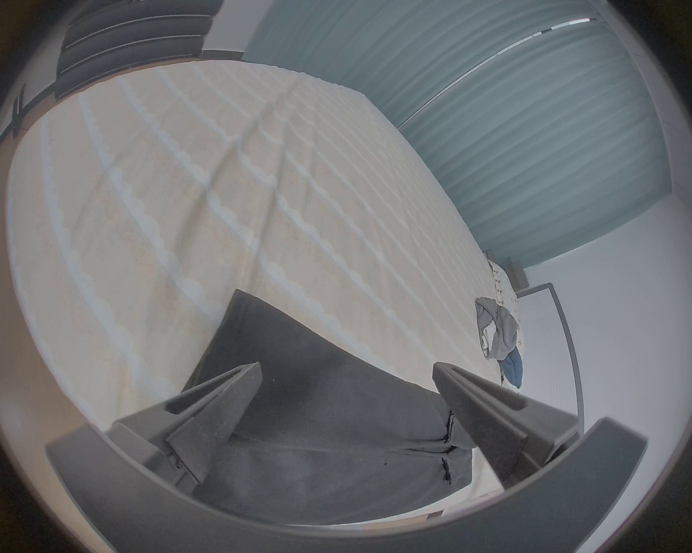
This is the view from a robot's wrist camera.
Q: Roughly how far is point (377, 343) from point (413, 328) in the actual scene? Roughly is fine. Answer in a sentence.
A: Between point (377, 343) and point (413, 328), the distance is 10 centimeters.
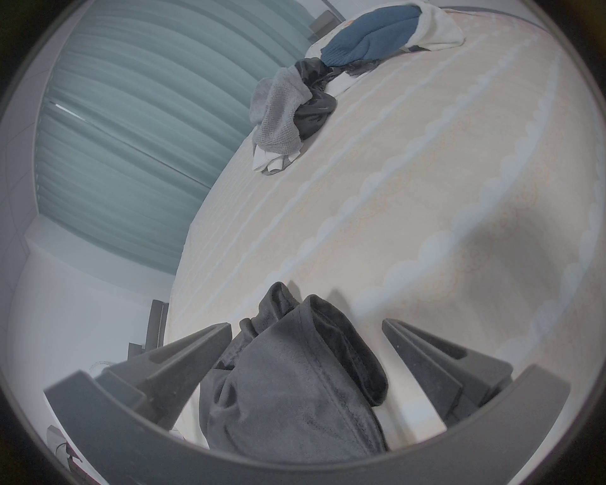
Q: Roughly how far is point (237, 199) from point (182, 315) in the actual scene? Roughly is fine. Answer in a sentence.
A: Between point (237, 199) and point (182, 315), the distance is 45 centimeters.
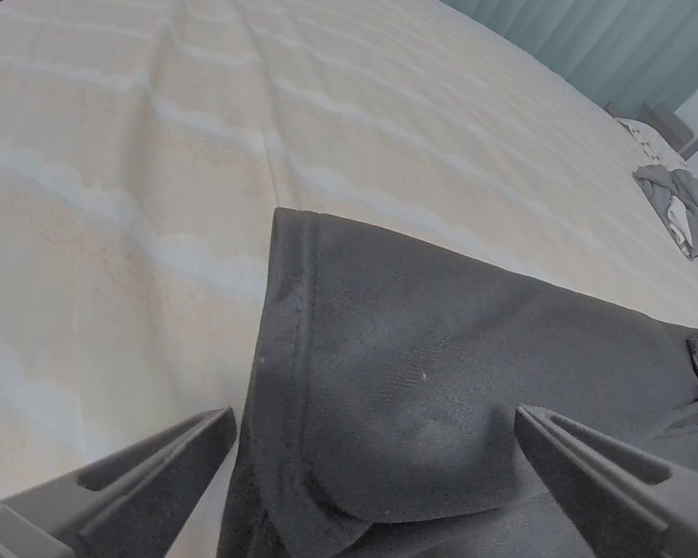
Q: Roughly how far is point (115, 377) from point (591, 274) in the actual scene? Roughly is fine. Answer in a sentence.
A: Between point (115, 377) and point (591, 274), the distance is 30 centimeters.
